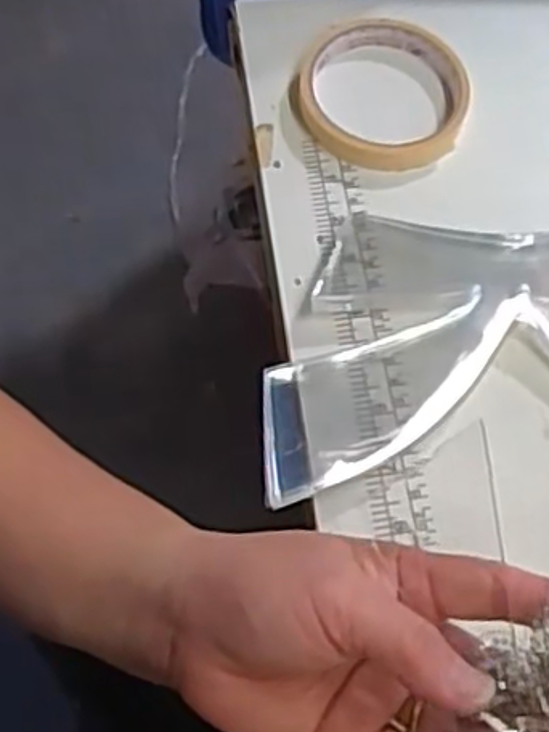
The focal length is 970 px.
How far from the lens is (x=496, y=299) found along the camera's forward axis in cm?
44.6

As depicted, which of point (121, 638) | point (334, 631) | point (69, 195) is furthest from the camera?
point (69, 195)

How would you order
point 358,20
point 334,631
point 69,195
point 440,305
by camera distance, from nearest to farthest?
point 334,631 < point 440,305 < point 358,20 < point 69,195

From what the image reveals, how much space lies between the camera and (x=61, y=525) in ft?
1.166

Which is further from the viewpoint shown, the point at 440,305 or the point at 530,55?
the point at 530,55

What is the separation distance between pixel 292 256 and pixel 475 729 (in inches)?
9.13

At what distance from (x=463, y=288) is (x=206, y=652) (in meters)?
0.208

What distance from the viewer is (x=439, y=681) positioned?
0.999ft

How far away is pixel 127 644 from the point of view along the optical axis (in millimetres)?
343

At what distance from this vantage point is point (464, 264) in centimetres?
45.4

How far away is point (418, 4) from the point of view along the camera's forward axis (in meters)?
0.532

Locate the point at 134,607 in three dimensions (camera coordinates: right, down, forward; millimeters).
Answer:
(-47, 81, 339)

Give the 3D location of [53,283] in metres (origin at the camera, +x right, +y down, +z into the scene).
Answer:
(-0.295, -0.113, 1.318)

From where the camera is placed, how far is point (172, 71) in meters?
1.390

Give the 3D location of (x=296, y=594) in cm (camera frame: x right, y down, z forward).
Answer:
(0.7, 7.2, 31.4)

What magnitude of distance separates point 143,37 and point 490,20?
976 mm

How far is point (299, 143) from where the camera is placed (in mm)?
494

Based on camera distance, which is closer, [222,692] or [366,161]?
[222,692]

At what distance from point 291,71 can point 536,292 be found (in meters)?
0.178

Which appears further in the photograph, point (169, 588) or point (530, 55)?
point (530, 55)

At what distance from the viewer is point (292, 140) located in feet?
1.623

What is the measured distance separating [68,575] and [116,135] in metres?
1.110

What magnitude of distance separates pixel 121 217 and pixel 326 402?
0.962 meters
